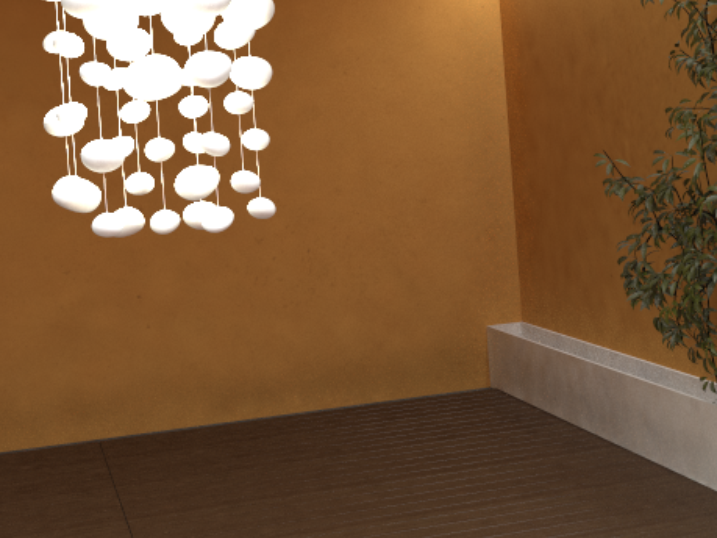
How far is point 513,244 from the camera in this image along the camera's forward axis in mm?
9067

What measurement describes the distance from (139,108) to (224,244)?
191 inches

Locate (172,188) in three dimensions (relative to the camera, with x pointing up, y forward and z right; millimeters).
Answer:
(494, 8497, -1127)

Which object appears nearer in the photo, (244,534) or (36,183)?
(244,534)

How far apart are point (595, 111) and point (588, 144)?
229 millimetres

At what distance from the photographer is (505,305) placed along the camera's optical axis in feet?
29.8

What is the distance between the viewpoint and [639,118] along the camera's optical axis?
280 inches

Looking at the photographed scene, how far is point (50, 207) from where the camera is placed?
27.3 feet

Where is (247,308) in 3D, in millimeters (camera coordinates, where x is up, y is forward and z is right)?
(-239, 8665, -680)

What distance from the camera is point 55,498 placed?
23.4 ft

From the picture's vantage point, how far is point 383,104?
878cm

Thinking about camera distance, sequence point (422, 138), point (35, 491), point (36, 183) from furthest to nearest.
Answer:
1. point (422, 138)
2. point (36, 183)
3. point (35, 491)

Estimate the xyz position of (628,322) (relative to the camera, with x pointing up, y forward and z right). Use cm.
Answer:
(-29, 751, 147)

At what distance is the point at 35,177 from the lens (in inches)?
326

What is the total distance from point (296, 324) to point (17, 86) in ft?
7.26

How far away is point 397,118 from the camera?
28.9 feet

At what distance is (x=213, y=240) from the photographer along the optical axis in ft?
28.1

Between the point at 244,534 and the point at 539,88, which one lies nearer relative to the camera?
the point at 244,534

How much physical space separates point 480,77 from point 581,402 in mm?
2403

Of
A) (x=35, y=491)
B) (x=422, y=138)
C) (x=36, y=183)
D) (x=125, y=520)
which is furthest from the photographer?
(x=422, y=138)

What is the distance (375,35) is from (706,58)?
3119mm

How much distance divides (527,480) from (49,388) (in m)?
3.17
